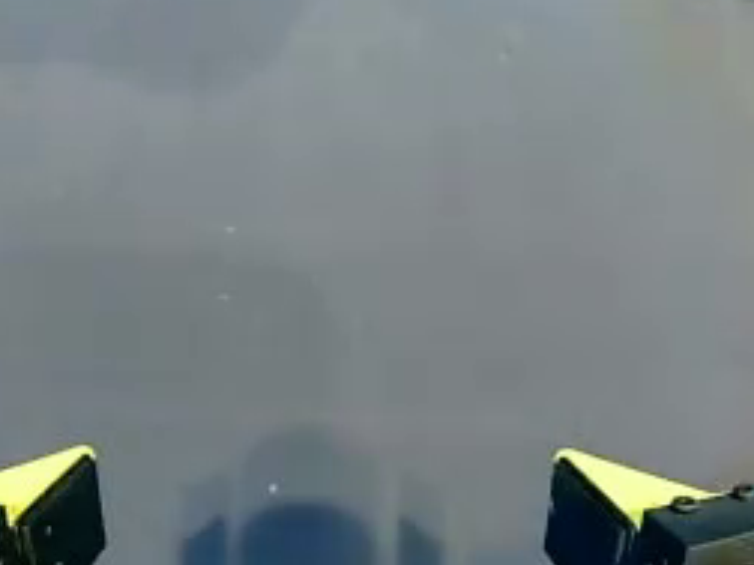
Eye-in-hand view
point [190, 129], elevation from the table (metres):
0.000
